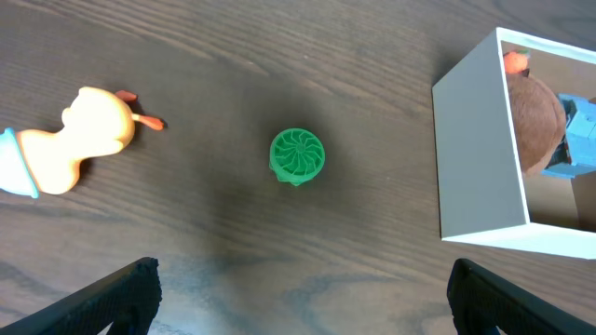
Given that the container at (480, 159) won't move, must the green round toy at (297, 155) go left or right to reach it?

right

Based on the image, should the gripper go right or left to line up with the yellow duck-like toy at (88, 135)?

left

